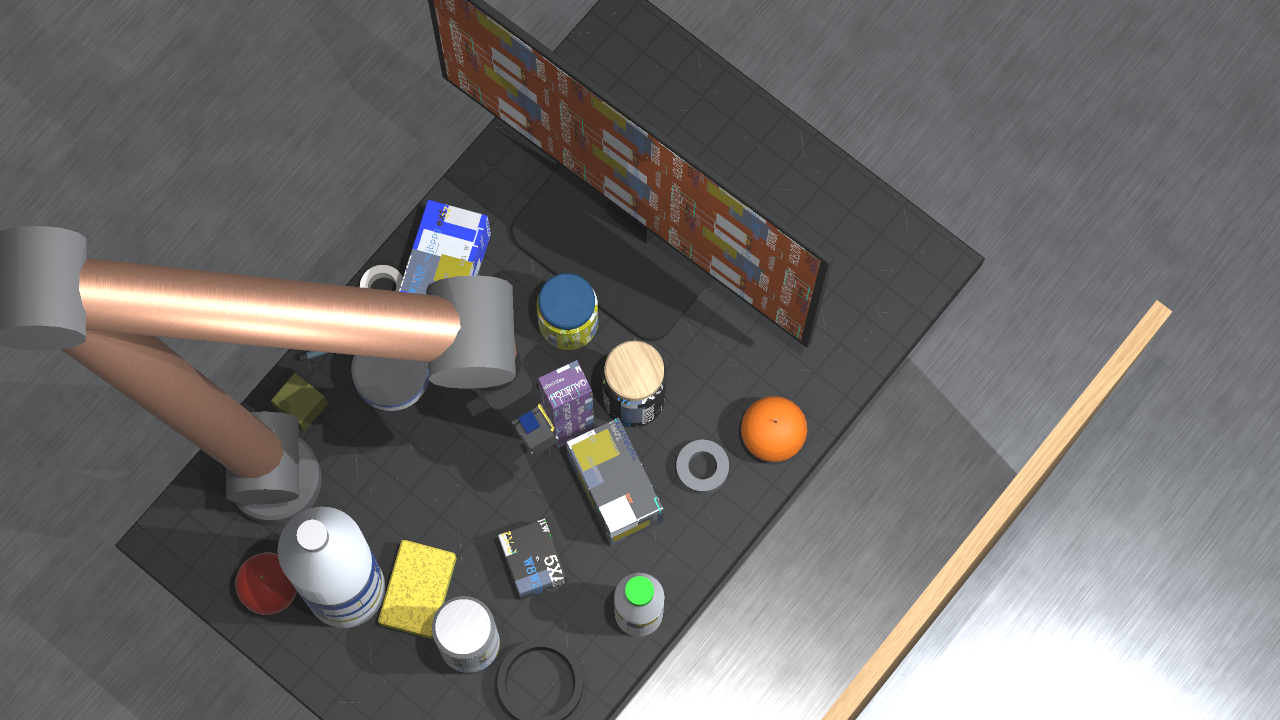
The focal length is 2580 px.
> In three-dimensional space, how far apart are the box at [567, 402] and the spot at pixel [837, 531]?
0.98 m.
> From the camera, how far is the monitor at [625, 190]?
2.76 m.
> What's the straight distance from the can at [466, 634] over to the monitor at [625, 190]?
0.50 m.
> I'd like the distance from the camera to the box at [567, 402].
2.70 m.
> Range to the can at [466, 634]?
2.70 m.
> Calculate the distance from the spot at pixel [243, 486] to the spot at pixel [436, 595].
0.25 m.
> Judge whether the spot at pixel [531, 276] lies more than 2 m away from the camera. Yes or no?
Yes.
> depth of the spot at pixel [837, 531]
3.59 m.
